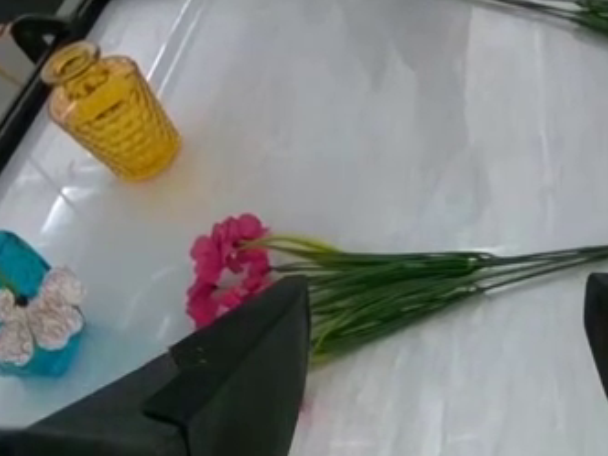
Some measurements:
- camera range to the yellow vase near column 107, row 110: 0.438 metres.
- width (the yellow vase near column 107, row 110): 0.067 metres.
